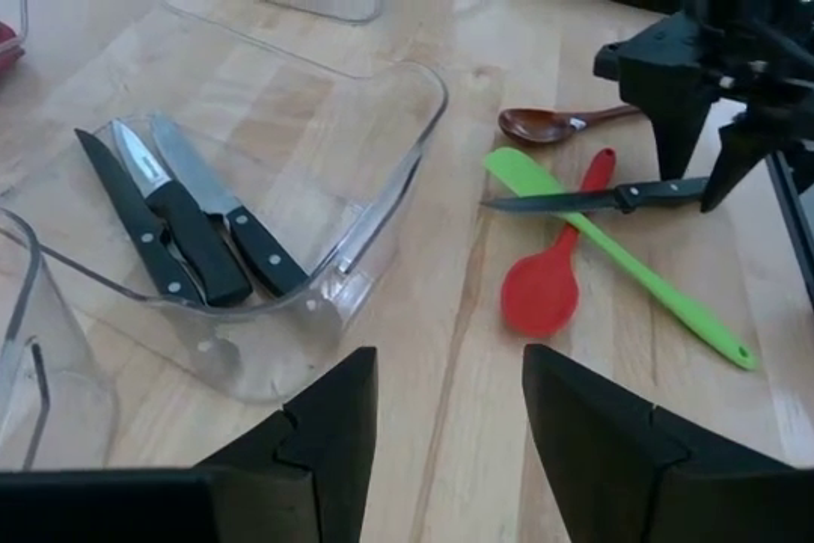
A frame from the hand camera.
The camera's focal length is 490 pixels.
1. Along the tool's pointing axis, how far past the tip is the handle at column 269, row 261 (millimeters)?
I'd say 150 mm.
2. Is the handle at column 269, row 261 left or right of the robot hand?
My answer: left.
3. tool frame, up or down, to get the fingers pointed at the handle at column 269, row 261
It's down.
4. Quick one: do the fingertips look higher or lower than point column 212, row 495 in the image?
The fingertips are higher in the image.
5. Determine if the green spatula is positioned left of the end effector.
No.
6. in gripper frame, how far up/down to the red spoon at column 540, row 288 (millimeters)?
It's 45 mm down in the gripper's frame.
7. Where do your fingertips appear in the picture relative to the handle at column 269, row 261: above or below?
The fingertips appear below the handle at column 269, row 261 in the picture.
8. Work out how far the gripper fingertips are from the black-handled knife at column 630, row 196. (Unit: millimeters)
About 265 mm.
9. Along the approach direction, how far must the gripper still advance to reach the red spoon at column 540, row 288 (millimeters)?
159 mm ahead.
